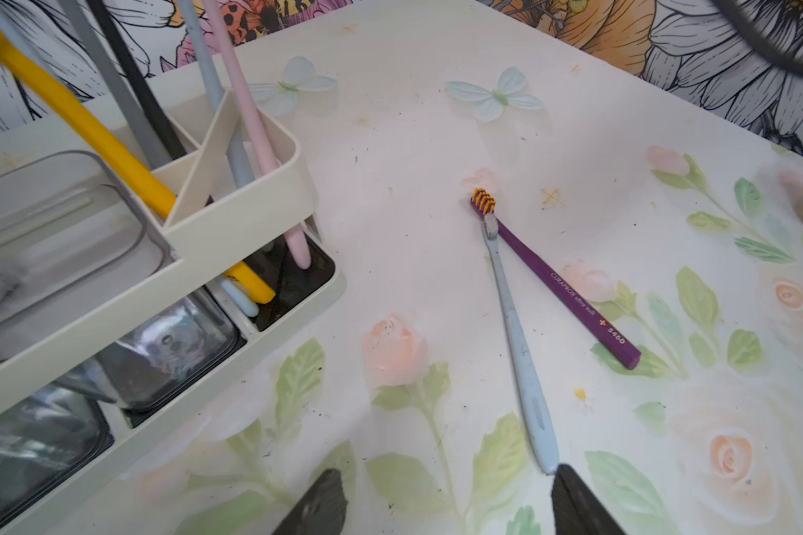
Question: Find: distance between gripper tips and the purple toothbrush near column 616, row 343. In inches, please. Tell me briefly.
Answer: Roughly 7.5 in.

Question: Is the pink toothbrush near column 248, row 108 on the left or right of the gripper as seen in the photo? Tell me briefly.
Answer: Left, no doubt.

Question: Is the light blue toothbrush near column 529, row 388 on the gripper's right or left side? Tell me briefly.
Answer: Right.

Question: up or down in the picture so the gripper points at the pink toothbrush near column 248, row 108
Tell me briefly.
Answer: Nudge it up.

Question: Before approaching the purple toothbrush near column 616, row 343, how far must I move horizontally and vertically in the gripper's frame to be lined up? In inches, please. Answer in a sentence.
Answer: It's 4.6 in to the right and 2.1 in down in the gripper's frame.

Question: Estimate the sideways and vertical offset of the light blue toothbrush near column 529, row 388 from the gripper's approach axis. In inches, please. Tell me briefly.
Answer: Move 2.0 in to the right and 2.7 in down.

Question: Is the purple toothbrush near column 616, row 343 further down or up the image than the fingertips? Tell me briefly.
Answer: The purple toothbrush near column 616, row 343 is further up in the image.

